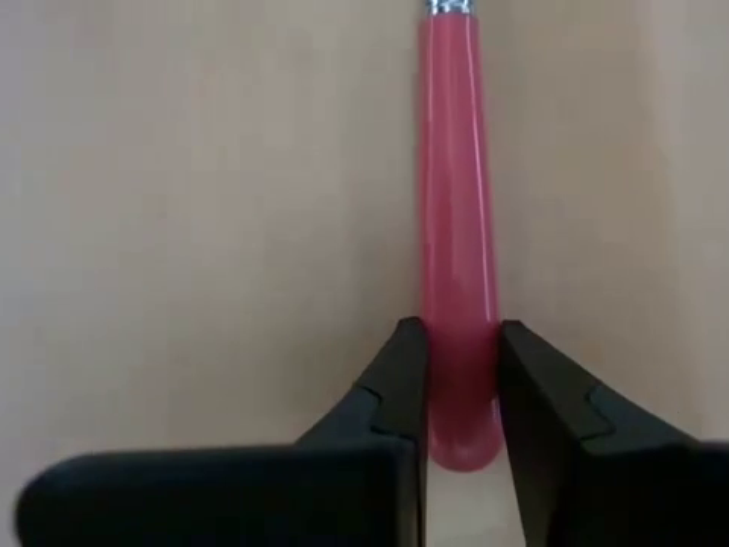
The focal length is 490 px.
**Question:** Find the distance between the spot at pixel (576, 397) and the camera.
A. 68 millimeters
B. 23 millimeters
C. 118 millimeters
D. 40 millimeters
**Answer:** A. 68 millimeters

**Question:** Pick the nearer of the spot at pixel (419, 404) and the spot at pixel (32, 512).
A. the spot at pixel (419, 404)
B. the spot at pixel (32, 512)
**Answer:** B. the spot at pixel (32, 512)

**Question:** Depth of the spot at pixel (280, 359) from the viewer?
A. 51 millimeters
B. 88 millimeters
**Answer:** B. 88 millimeters

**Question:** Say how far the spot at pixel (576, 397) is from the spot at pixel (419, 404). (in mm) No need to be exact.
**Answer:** 23 millimeters

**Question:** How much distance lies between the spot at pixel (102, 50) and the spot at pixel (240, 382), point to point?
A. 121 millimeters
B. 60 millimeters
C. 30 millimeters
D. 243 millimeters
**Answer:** B. 60 millimeters

